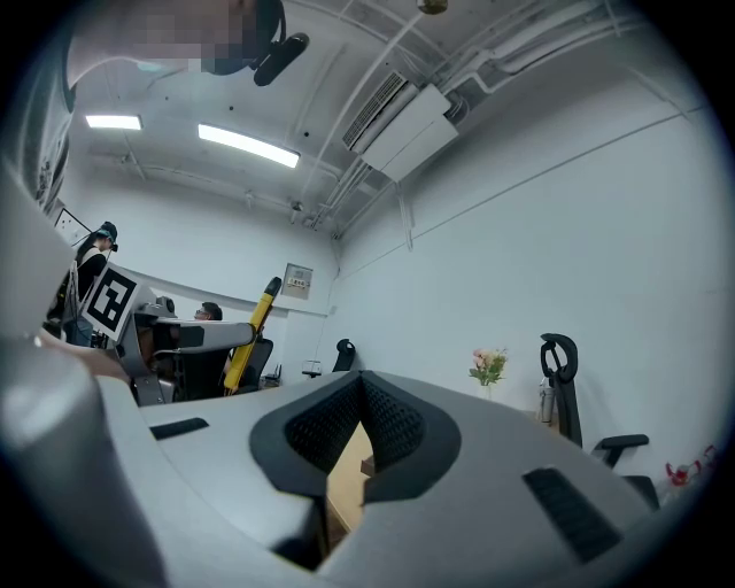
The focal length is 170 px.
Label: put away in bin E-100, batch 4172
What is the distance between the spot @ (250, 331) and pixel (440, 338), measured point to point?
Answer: 1.30 m.
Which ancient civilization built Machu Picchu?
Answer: Machu Picchu was built by the Inca.
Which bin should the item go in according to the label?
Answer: E-100
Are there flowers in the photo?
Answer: Yes, there are.
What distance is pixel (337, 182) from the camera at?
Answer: 2.25 m.
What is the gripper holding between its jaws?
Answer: Nothing
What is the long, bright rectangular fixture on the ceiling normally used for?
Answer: Lighting the room
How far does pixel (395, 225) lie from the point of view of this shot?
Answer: 2.01 m.
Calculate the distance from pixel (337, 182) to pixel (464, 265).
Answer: 2.07 m.
